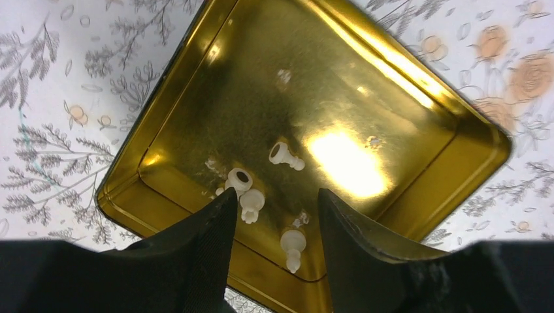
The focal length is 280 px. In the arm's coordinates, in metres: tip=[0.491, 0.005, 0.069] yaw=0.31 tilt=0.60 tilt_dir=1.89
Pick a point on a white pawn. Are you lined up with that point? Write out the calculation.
White pawn: pixel (279, 154)
Where the gripper would land if it went straight down: (279, 164)
Offset right in the picture ≈ 0.000 m
Offset up in the picture ≈ 0.007 m
Picture right, in the arm's axes = (cos(yaw), sin(yaw)) = (cos(0.31), sin(0.31)) = (0.952, 0.305)
Picture up, in the arm's axes = (-sin(yaw), cos(yaw)) = (-0.305, 0.952)
Move = offset right × picture right + offset up × picture up = 0.000 × (0.952, 0.305) + 0.007 × (-0.305, 0.952) = (-0.002, 0.007) m
New position = tip + move = (0.491, 0.005) + (-0.002, 0.007) = (0.489, 0.012) m
Length of the move = √((-0.002)² + 0.007²) = 0.007 m
Lined up (within 0.02 m)? 0.007 < 0.02, so yes
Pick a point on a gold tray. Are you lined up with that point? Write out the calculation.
Gold tray: pixel (289, 73)
Where the gripper would land if it went straight down: (279, 164)
Offset right in the picture ≈ 0.006 m
Offset up in the picture ≈ 0.062 m
Picture right, in the arm's axes = (cos(yaw), sin(yaw)) = (cos(0.31), sin(0.31)) = (0.952, 0.305)
Picture up, in the arm's axes = (-sin(yaw), cos(yaw)) = (-0.305, 0.952)
Move = offset right × picture right + offset up × picture up = 0.006 × (0.952, 0.305) + 0.062 × (-0.305, 0.952) = (-0.013, 0.061) m
New position = tip + move = (0.491, 0.005) + (-0.013, 0.061) = (0.478, 0.066) m
Length of the move = √((-0.013)² + 0.061²) = 0.062 m
Lined up (within 0.02 m)? 0.062 ≥ 0.02, so no
